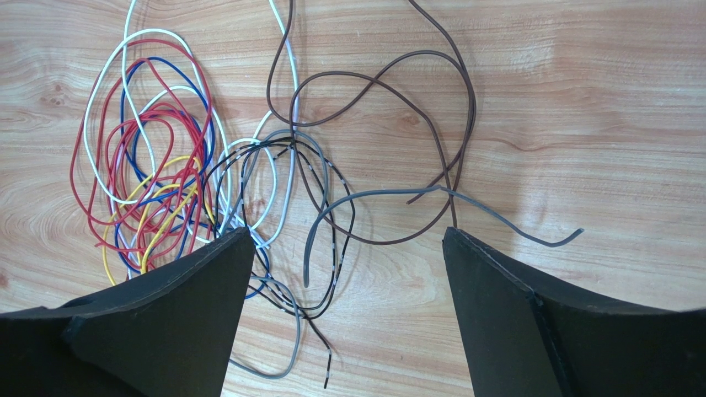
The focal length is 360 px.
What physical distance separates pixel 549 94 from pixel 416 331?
0.143m

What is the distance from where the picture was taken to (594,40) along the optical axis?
167 millimetres

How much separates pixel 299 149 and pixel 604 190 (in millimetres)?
162

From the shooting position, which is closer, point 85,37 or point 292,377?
point 292,377

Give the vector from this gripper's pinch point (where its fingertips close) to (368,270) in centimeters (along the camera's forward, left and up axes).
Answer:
(5.7, -1.2, -2.5)

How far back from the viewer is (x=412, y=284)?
7.85 inches

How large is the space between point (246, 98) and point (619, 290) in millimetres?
230

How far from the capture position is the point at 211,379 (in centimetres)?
10.6

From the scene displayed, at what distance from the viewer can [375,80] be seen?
179mm

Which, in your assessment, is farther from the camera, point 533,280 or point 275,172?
point 275,172

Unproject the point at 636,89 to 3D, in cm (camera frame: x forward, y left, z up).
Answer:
(16.3, -13.3, 5.0)

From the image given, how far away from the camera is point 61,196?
280mm

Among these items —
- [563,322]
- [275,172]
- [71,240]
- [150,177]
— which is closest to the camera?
[563,322]

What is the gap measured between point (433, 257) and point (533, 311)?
120 millimetres

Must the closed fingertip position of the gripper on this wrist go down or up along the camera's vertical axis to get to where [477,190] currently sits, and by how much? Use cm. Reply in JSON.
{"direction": "up", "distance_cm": 2.1}

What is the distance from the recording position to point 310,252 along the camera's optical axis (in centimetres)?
21.7

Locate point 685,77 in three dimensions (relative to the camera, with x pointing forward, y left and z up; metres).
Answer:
(0.157, -0.150, 0.054)

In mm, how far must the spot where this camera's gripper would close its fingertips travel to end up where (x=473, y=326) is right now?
60

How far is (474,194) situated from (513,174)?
22mm

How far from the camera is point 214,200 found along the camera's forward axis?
0.223 m

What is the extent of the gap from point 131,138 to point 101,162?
0.035m

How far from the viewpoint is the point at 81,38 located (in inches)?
10.42

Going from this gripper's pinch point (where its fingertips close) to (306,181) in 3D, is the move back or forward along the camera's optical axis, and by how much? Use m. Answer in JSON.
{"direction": "forward", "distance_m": 0.066}

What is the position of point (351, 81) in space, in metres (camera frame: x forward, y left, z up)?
(0.204, -0.002, 0.066)

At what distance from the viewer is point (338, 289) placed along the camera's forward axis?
21.3 cm

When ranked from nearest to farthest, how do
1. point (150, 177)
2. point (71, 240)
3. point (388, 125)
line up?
point (388, 125), point (150, 177), point (71, 240)

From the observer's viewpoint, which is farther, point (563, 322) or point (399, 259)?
point (399, 259)
